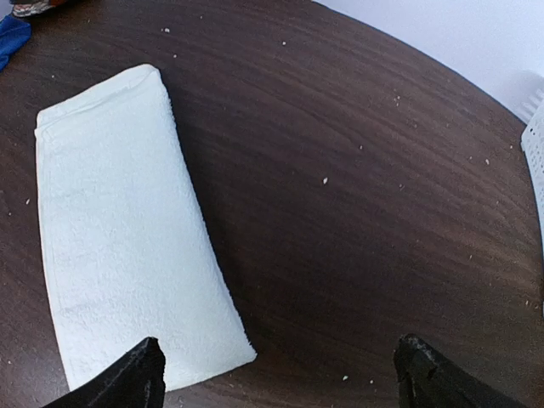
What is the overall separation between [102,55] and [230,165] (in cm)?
20.7

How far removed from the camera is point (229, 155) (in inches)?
8.83

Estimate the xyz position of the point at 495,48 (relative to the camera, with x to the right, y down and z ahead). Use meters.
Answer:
(0.314, -0.221, 0.288)

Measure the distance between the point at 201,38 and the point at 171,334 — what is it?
0.29 meters

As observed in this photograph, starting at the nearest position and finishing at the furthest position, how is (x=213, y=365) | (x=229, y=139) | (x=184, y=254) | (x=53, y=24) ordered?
1. (x=213, y=365)
2. (x=184, y=254)
3. (x=229, y=139)
4. (x=53, y=24)

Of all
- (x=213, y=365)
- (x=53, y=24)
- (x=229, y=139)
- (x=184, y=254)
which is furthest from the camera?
(x=53, y=24)

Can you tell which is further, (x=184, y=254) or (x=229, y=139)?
(x=229, y=139)

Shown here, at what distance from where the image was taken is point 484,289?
0.708ft

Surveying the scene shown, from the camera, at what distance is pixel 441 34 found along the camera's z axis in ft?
1.04

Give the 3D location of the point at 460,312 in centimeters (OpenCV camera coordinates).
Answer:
(16.0, 9.6, 20.3)

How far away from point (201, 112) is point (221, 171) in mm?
62

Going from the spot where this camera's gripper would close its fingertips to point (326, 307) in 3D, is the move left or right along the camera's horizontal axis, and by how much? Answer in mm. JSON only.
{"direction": "right", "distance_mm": 34}

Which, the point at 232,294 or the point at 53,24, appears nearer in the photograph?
the point at 232,294

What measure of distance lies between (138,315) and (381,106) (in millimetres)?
287

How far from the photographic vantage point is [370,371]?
0.17m

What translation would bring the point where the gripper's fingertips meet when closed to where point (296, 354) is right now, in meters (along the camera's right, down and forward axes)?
(0.012, 0.047, 0.082)

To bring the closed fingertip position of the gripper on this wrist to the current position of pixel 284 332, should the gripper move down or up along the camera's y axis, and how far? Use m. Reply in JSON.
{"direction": "down", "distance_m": 0.032}

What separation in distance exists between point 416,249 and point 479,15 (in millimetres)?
334

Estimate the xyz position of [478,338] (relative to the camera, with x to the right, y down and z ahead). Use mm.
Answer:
(183, 123, 195)

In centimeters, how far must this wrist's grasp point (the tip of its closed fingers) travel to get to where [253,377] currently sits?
9.4

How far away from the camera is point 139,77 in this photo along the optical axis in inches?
8.60

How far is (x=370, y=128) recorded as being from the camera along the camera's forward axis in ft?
0.86

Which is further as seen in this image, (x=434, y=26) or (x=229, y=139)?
(x=434, y=26)

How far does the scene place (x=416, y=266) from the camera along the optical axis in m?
0.21

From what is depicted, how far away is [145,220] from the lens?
0.18 metres

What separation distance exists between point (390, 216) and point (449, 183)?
90 millimetres

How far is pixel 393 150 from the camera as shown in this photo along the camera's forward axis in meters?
0.26
